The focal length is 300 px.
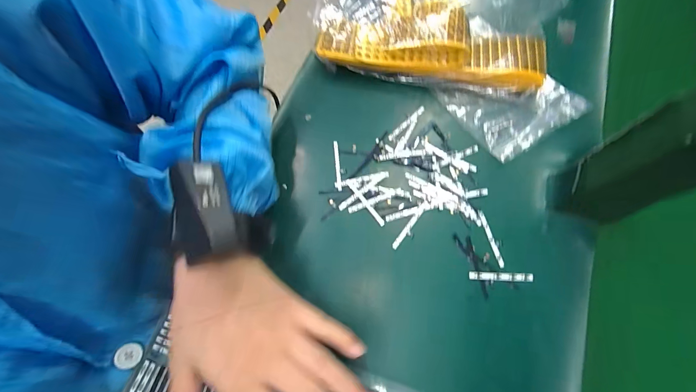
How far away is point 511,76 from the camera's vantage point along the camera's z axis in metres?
0.341

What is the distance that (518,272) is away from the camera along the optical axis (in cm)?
28.3

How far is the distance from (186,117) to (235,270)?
0.118m

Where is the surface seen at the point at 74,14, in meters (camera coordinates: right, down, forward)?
(-0.151, -0.100, 0.165)

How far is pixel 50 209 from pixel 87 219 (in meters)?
0.024

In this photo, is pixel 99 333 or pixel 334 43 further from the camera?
pixel 334 43

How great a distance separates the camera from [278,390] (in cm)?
20.4

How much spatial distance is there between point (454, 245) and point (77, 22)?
32.3cm

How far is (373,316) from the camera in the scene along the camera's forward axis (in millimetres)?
284

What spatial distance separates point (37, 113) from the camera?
15.8cm

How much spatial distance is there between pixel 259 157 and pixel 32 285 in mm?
160

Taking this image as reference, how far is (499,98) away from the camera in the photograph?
35.3 cm

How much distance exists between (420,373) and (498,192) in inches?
7.57

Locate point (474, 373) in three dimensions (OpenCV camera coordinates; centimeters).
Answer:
(11.0, 15.5, 26.0)

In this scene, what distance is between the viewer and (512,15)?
0.360 meters

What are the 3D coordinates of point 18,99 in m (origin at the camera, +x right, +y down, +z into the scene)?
(-0.166, -0.048, 0.150)

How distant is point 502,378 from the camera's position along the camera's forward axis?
25.5 cm

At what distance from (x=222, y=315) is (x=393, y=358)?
159 millimetres

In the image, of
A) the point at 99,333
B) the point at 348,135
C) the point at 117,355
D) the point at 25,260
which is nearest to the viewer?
the point at 25,260

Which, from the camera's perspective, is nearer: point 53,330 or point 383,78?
point 53,330

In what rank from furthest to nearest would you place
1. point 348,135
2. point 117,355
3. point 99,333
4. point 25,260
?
point 348,135, point 117,355, point 99,333, point 25,260

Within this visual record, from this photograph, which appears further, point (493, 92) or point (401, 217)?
point (493, 92)

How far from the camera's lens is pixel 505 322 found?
0.271 m
